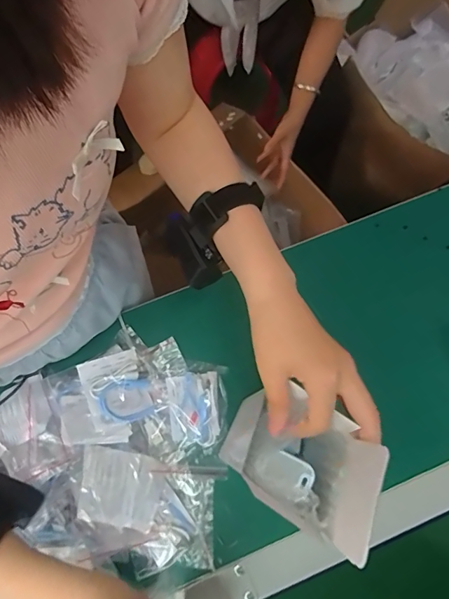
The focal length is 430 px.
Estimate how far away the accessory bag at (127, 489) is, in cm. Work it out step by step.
Endpoints: (82, 475), (164, 492)
Actual size ≈ 8.8 cm
Size in the image = √((164 − 82)² + (492 − 475)²) = 84 px
Distance = focal length × actual size ÷ size in the image = 430 × 8.8 ÷ 84 = 45.0 cm
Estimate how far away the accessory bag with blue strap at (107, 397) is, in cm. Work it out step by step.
Endpoints: (54, 412), (152, 386)
Actual size ≈ 11.4 cm
Size in the image = √((152 − 54)² + (412 − 386)²) = 101 px
Distance = focal length × actual size ÷ size in the image = 430 × 11.4 ÷ 101 = 48.5 cm
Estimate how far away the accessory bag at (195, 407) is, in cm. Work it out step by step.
Endpoints: (205, 364), (205, 449)
Actual size ≈ 9.9 cm
Size in the image = 449 − 364 = 85 px
Distance = focal length × actual size ÷ size in the image = 430 × 9.9 ÷ 85 = 50.1 cm
